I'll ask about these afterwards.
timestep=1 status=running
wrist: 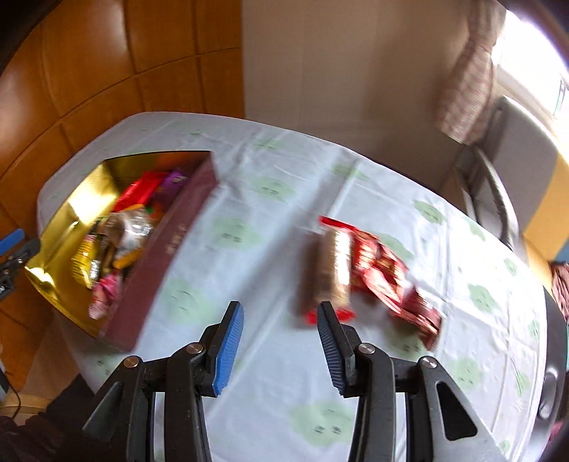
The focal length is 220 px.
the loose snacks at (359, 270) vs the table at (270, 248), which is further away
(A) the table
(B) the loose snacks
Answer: A
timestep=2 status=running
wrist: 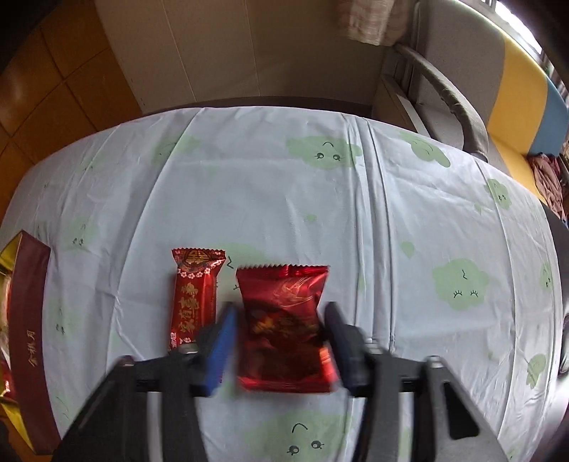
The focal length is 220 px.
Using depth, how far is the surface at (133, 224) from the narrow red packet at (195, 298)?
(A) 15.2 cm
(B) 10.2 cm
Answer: B
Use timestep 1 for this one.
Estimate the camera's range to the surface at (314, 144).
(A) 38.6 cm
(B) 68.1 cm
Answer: A
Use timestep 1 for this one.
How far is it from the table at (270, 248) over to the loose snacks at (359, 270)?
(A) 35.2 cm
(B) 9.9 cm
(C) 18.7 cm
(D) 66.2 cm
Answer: B
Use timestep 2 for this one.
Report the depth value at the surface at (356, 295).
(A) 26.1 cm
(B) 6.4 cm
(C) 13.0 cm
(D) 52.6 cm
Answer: C
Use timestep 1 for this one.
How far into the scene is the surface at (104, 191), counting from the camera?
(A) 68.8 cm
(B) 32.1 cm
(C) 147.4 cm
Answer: B
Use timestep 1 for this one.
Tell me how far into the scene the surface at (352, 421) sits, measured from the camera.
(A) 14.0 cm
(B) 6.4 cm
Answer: A
